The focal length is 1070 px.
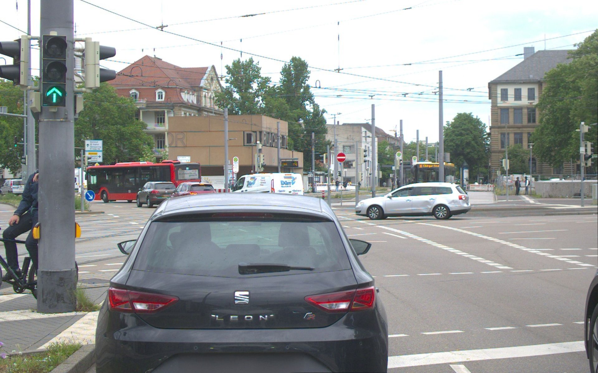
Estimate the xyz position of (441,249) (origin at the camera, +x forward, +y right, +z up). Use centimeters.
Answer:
(2461, 334, -153)

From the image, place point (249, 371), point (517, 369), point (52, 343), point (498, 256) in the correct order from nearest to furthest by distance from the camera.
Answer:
point (249, 371)
point (517, 369)
point (52, 343)
point (498, 256)

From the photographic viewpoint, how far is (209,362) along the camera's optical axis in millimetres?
5622

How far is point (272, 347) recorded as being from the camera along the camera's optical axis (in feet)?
18.6

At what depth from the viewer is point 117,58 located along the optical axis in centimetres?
1245

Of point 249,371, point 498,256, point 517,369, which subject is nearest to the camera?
point 249,371

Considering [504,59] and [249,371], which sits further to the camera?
[504,59]

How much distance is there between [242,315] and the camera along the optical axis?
5.69m

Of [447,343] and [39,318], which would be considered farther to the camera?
[39,318]

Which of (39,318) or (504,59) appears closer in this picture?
(39,318)

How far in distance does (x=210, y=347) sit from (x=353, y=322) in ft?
2.55

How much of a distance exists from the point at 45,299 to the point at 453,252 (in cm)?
1310

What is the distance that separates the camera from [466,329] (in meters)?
11.4

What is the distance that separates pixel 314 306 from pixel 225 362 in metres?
0.56

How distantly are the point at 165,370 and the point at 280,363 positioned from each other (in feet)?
2.05

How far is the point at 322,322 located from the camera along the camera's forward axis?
5668mm

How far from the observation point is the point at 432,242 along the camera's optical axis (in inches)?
1055

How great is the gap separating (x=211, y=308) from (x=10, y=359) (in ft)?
10.3

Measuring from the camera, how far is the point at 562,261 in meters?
21.8

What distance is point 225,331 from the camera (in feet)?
18.4

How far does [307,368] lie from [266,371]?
22cm

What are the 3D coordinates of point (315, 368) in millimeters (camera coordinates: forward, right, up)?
(5702, 96, -989)

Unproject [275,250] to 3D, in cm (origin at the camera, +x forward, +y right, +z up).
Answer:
(566, -12, -36)
